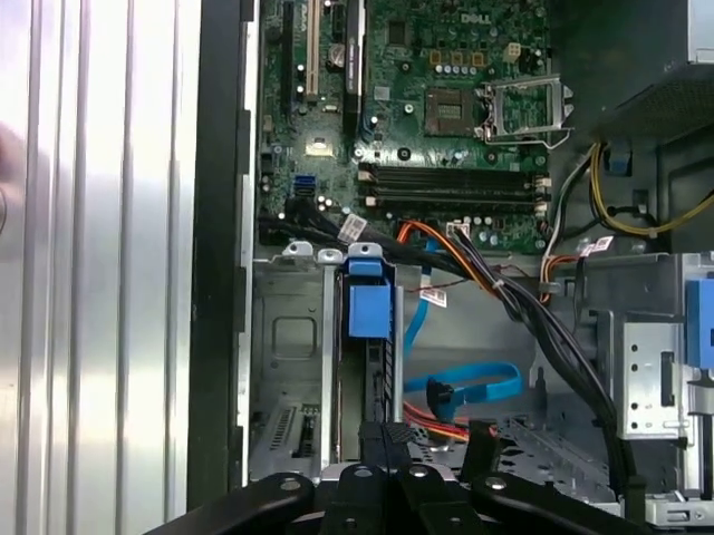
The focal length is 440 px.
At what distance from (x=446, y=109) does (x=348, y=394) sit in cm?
26.1

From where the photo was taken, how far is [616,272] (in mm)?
286

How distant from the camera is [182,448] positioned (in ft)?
1.226

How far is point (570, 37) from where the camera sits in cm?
36.0

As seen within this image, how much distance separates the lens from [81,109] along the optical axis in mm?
378

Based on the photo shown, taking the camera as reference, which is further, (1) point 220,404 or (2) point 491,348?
(2) point 491,348

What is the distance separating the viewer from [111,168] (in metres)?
0.377

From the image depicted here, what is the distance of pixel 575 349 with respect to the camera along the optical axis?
0.930 ft

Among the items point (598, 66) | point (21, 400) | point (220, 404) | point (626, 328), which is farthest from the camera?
point (21, 400)

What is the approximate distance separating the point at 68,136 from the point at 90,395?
0.222 meters

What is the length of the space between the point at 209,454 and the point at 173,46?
34.8 centimetres

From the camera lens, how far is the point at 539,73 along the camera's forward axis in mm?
380

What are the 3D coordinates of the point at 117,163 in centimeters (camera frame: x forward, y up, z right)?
(37.8, 9.4, -20.4)

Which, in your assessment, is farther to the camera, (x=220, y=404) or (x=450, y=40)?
(x=450, y=40)

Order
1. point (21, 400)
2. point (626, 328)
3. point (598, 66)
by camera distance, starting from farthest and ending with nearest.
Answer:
point (21, 400), point (598, 66), point (626, 328)

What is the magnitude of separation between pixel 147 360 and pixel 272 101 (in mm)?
242

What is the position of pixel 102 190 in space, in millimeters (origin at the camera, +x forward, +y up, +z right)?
(376, 71, -216)

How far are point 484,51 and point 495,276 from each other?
20.3cm

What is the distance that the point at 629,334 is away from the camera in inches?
8.97

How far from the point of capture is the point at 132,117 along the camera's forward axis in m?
0.380

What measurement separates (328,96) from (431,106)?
0.285 feet

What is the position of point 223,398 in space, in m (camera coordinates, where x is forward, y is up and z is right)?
(0.204, -0.058, -0.060)
